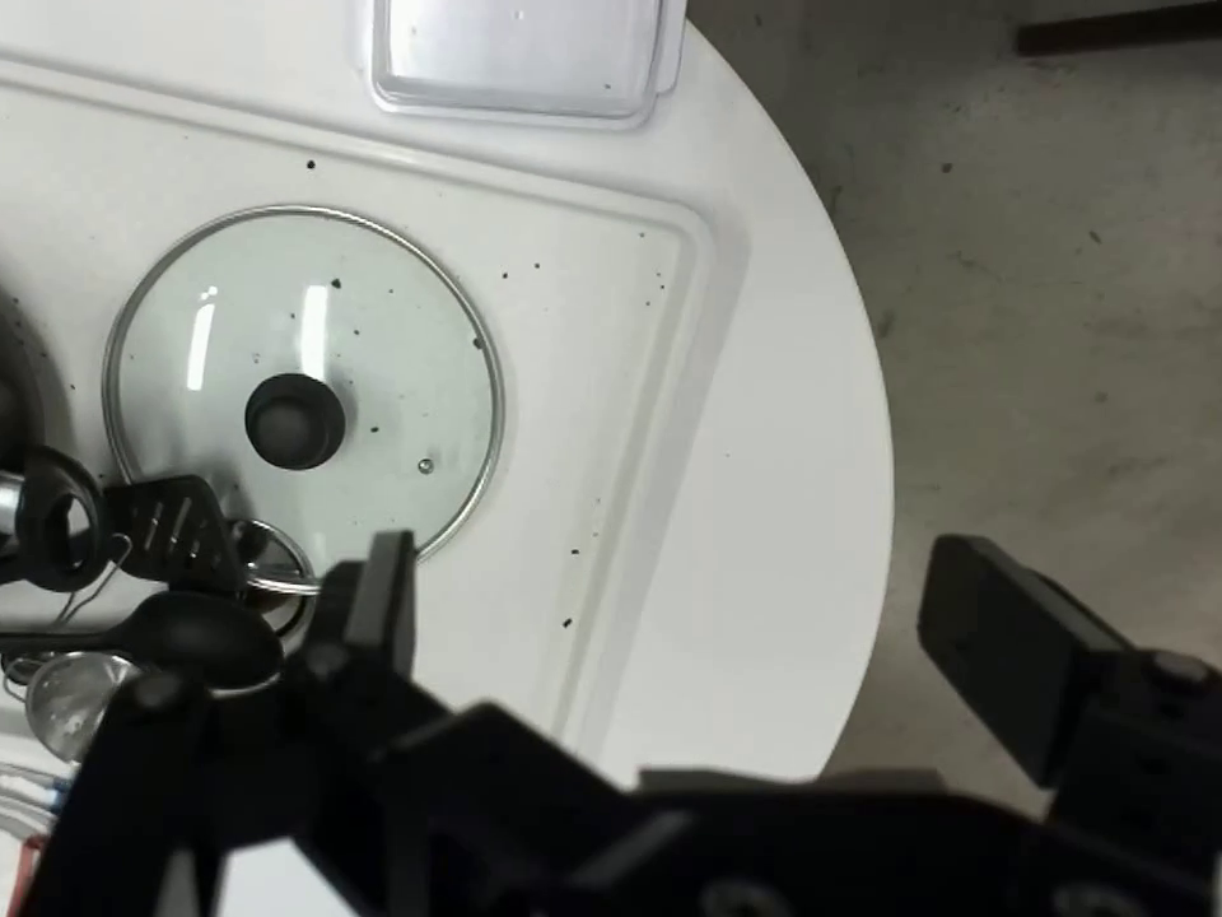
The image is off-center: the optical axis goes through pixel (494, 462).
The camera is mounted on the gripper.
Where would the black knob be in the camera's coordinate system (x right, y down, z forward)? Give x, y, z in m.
(-0.111, -0.029, 0.526)
